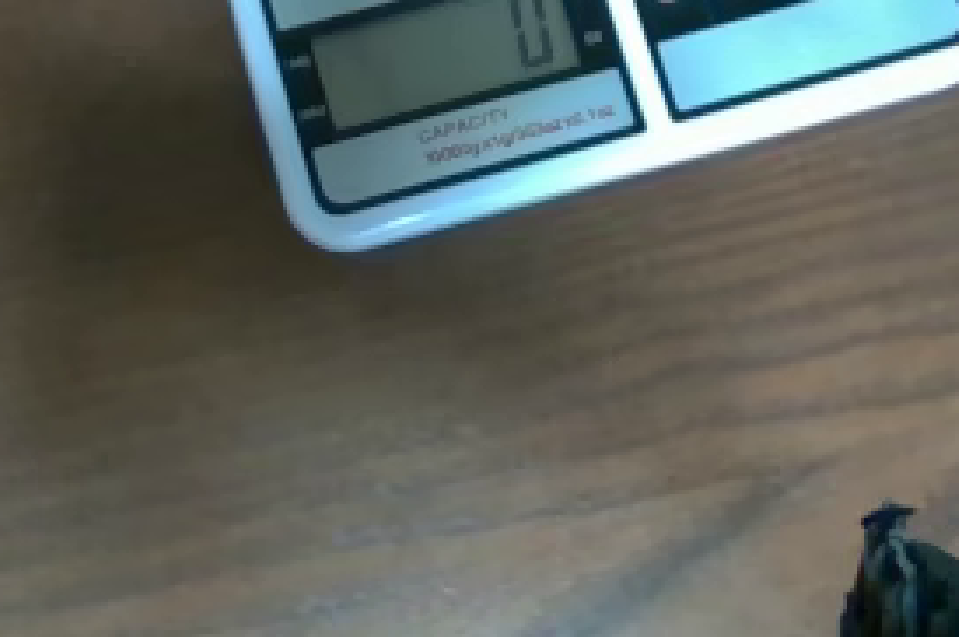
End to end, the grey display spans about 5.1 cm.
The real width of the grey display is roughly 1.9 cm.
